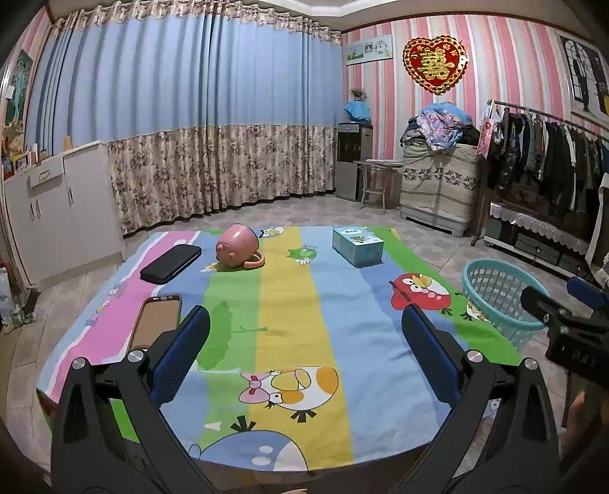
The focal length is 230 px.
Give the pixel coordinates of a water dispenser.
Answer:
[352, 163]

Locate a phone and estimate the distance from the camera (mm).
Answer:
[154, 321], 288 mm

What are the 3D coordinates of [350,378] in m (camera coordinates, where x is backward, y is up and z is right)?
(-0.221, -0.149, 0.050)

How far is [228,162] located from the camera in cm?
233.8

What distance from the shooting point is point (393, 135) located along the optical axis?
8.381 ft

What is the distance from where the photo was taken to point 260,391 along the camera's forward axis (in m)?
0.200

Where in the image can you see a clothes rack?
(548,160)

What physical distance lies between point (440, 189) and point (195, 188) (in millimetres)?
2399

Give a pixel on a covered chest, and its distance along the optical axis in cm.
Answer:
(438, 182), 188.1 cm

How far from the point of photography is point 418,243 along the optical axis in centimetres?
174.6

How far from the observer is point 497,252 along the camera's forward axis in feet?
5.146

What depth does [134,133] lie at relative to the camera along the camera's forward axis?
5.206ft

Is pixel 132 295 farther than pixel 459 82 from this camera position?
No

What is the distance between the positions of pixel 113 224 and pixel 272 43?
255.4 centimetres

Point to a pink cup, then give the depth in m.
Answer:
(238, 247), 0.445 m

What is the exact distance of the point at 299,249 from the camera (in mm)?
538

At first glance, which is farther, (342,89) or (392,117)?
(342,89)

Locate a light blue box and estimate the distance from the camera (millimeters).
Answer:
(357,245), 457 millimeters

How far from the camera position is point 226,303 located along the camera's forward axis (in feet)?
1.155

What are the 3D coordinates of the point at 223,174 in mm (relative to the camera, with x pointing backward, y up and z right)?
(-2352, 728, -869)

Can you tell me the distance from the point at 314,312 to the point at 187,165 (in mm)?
2249

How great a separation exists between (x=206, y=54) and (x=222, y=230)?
226.6 centimetres

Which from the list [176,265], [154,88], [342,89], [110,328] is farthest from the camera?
[342,89]
